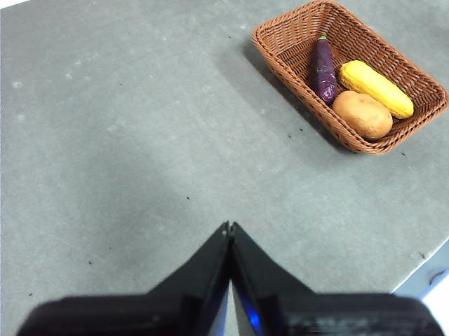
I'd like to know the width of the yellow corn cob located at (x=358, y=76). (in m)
0.039 m
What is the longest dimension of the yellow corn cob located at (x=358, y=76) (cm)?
13.1 cm
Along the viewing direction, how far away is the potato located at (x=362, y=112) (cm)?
46.4 cm
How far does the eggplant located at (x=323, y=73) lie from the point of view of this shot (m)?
0.517 m
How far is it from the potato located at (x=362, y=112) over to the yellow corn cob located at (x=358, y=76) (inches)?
3.3 in
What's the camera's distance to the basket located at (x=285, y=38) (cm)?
57.7 cm
